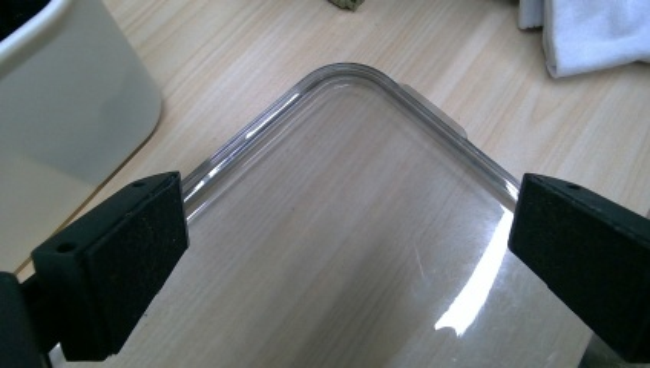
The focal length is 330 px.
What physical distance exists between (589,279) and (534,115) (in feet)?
0.42

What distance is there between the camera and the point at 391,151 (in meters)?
0.16

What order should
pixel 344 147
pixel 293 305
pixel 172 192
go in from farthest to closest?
pixel 344 147 → pixel 293 305 → pixel 172 192

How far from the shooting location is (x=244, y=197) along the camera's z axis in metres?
0.15

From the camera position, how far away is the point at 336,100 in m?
0.17

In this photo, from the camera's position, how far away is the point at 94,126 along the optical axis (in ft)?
0.42

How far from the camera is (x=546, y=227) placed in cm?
7.7

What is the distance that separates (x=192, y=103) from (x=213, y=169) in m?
0.04

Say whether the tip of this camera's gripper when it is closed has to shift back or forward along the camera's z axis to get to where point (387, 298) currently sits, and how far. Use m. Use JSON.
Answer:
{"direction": "forward", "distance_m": 0.027}

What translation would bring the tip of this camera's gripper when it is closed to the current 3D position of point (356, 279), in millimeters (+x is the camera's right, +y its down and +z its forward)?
(3, 35, 29)

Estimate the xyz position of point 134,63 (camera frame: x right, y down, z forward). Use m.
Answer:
(-0.077, -0.049, 0.134)

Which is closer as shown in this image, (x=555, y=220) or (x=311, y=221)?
(x=555, y=220)

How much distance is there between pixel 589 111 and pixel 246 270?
7.43 inches

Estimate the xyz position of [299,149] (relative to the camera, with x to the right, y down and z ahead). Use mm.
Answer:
(-11, -16, 161)

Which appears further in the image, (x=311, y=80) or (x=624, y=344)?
(x=311, y=80)

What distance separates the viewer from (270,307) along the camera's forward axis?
5.43 inches

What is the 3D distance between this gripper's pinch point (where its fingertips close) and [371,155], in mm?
53

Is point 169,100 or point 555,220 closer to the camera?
point 555,220

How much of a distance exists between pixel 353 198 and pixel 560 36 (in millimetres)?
141

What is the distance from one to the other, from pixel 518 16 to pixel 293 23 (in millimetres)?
129

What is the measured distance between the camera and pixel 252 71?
0.573 feet

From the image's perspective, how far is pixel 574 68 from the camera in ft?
0.57

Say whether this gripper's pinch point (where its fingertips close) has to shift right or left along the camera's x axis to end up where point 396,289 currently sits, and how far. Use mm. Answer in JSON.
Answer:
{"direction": "right", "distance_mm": 20}

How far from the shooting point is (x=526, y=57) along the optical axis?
0.18 metres

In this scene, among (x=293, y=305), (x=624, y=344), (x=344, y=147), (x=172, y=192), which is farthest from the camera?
(x=344, y=147)

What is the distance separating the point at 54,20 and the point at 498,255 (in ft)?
0.59

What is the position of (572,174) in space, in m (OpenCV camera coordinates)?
(0.120, -0.004, 0.158)
